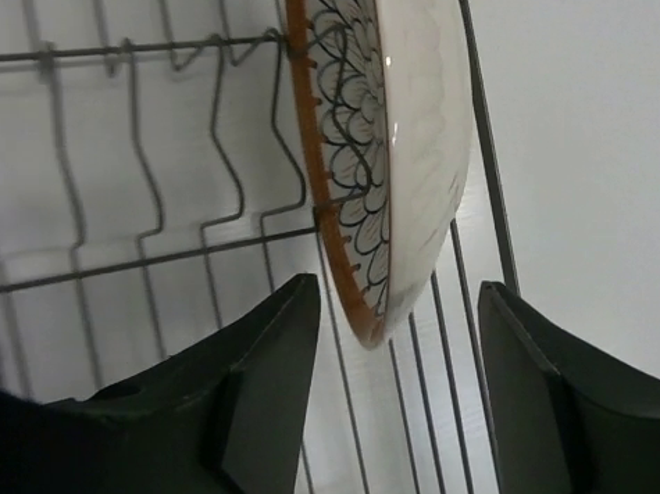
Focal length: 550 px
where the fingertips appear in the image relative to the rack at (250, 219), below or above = below
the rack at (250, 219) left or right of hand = left
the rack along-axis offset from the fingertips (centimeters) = 12.5
